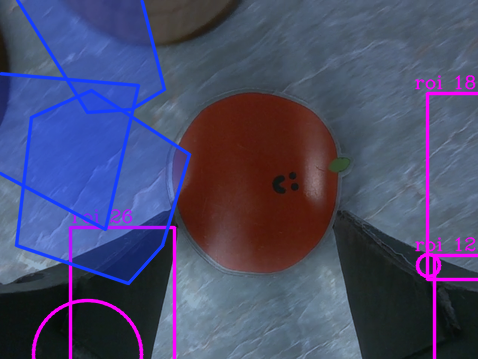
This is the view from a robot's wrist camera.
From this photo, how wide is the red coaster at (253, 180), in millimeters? 82 mm.
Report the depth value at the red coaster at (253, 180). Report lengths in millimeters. 143 mm.
